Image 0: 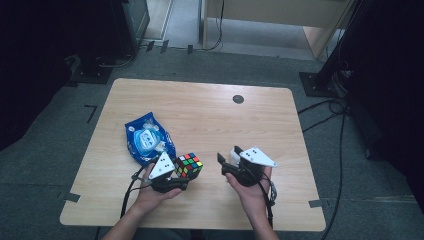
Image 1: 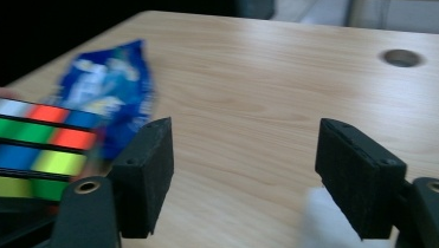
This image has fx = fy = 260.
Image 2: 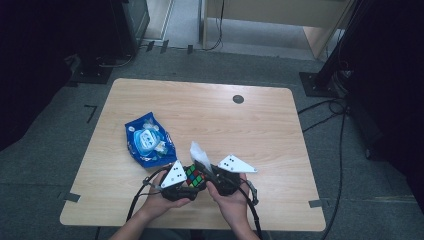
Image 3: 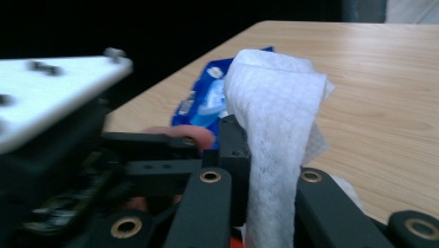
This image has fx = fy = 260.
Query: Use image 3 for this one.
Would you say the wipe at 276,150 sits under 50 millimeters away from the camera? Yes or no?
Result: No
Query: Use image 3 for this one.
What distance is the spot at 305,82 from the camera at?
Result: 88 millimeters
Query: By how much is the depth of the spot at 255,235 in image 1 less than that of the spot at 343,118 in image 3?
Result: 89 millimeters
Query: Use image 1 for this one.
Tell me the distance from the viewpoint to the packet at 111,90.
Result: 316 millimeters
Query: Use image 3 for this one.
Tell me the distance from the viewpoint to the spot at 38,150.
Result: 89 millimeters
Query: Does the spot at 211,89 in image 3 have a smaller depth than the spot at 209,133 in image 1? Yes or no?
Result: No
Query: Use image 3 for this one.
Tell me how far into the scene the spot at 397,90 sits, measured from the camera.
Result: 299 millimeters
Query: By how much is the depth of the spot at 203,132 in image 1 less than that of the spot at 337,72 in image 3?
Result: 74 millimeters
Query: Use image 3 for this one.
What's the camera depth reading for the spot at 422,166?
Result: 215 millimeters
